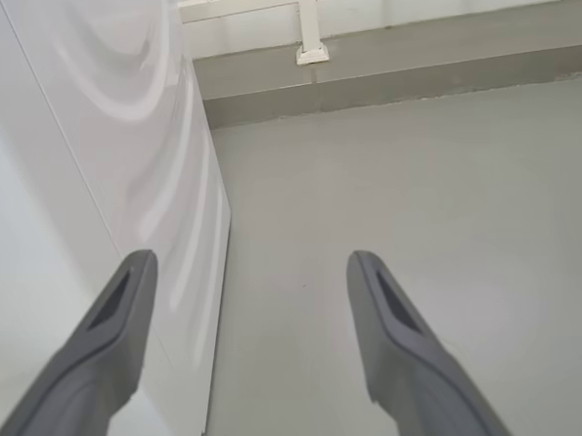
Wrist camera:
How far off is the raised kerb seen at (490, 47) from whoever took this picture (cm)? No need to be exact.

That's 107 centimeters.

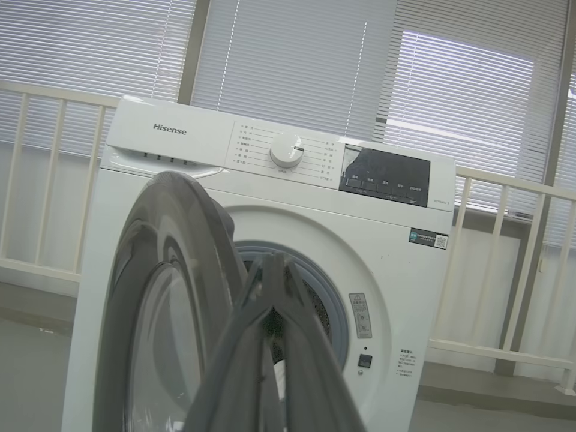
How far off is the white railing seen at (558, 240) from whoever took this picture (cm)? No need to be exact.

That's 132 centimeters.

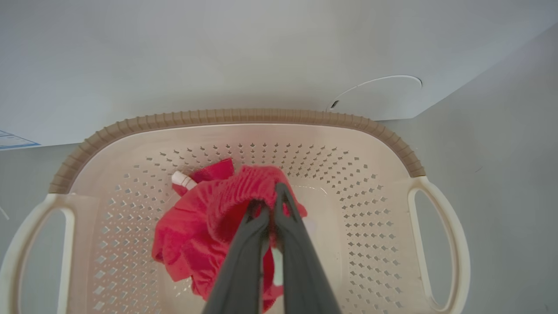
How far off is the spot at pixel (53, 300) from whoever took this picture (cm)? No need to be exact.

That's 23 centimeters.

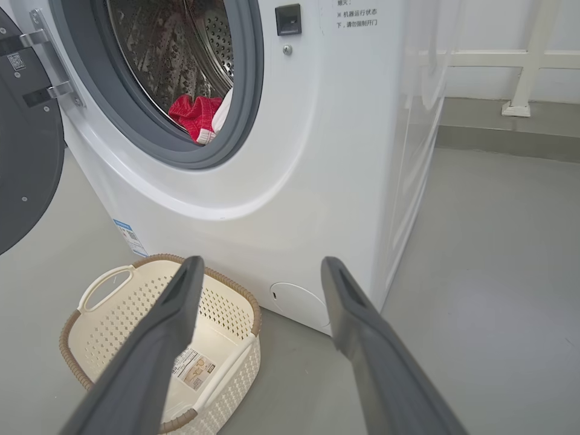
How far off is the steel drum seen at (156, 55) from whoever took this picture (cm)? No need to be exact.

That's 61 centimeters.

